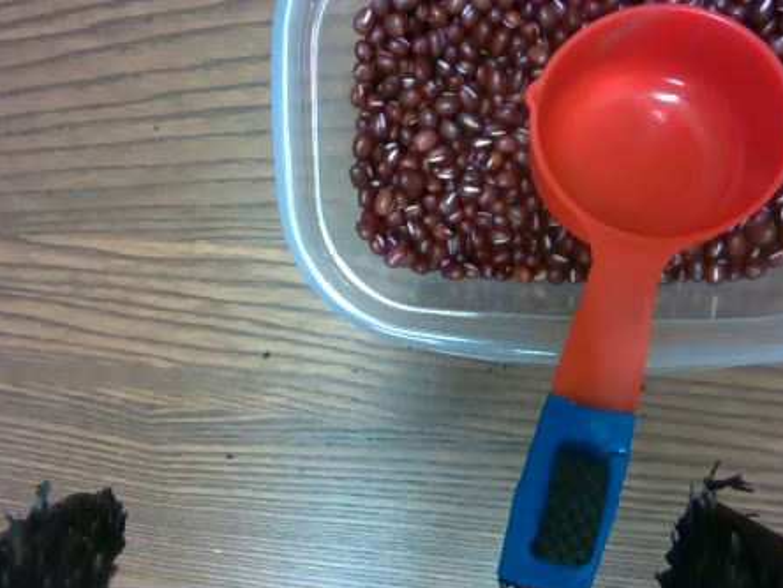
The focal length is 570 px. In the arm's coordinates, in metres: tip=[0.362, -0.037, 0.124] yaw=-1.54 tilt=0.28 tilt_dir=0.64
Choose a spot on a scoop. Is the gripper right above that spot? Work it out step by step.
Scoop: pixel (667, 143)
Spot straight below the gripper: (460, 338)
Gap right in the picture ≈ 0.060 m
Gap up in the picture ≈ 0.068 m
Picture right, in the arm's axes = (cos(yaw), sin(yaw)) = (cos(-1.54), sin(-1.54)) = (0.031, -1.000)
Picture up, in the arm's axes = (-sin(yaw), cos(yaw)) = (1.000, 0.031)
Move = gap right × picture right + gap up × picture up = 0.060 × (0.031, -1.000) + 0.068 × (1.000, 0.031) = (0.070, -0.058) m
New position = tip + move = (0.362, -0.037) + (0.070, -0.058) = (0.432, -0.095) m
Distance to move = √(0.070² + (-0.058)²) = 0.091 m
Lined up (within 0.02 m)? 0.091 ≥ 0.02, so no
